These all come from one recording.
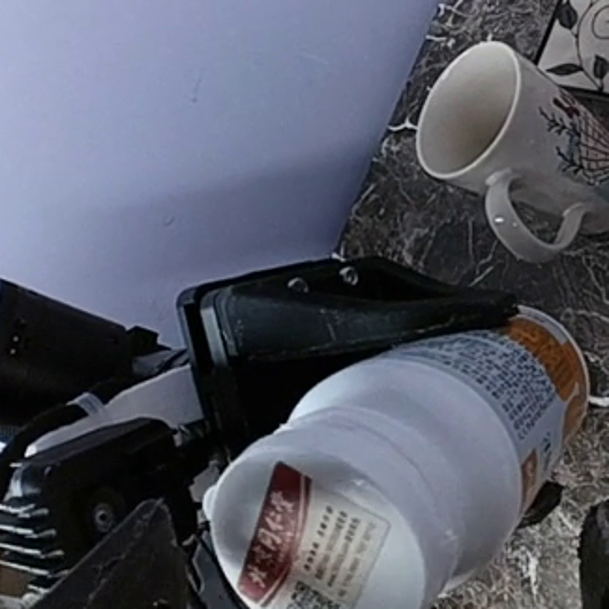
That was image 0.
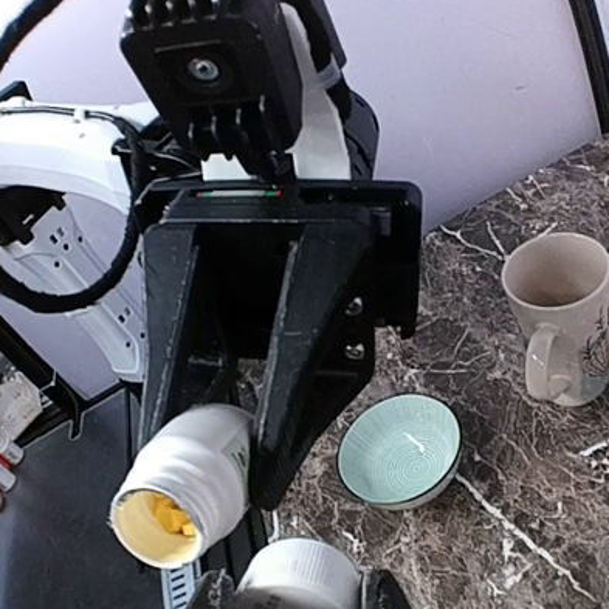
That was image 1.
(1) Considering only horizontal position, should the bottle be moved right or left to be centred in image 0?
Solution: left
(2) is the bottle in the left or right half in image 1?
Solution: left
